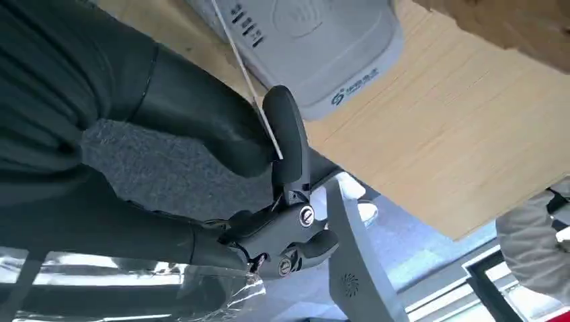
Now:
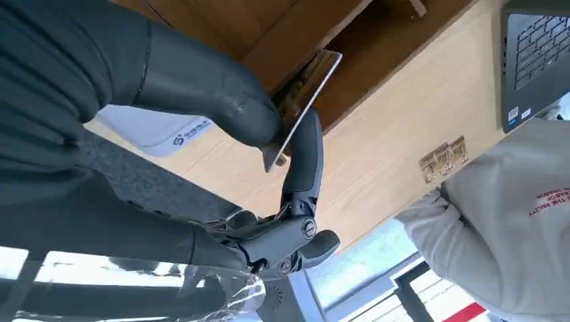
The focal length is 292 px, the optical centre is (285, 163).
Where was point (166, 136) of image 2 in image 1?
[327, 92]
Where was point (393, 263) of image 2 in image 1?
[464, 251]
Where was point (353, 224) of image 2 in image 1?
[481, 206]
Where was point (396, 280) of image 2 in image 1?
[469, 269]
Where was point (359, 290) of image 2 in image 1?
[426, 277]
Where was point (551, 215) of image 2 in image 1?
out of view
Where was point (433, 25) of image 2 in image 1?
out of view
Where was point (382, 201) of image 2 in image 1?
[523, 178]
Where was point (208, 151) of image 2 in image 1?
[351, 117]
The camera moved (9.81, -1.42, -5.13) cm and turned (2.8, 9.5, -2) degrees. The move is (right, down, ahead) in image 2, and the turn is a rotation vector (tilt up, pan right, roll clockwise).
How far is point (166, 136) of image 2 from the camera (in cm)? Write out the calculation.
Match in image 1: (327, 92)
Lens distortion: small
With the camera's turn undone = (327, 92) rotated by (-2.8, -9.5, 2) degrees = (280, 108)
Parallax in x = 280 − 166 = 114 px
Pixels from centre = 280 − 285 = -5 px
Depth = (focal length × move right − pixels from centre × move ahead) / parallax = (292 × 9.81 − (-5) × (-5.13)) / 114 = (2864.52 − 25.65) / 114 = 2838.87 / 114 = 24.9 cm
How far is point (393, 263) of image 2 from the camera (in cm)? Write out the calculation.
Match in image 1: (464, 251)
Lens distortion: small
With the camera's turn undone = (464, 251) rotated by (-2.8, -9.5, 2) degrees = (402, 264)
Parallax in x = 402 − 393 = 9 px, too small to triangulate
Estimated depth ≈ 316.0 cm
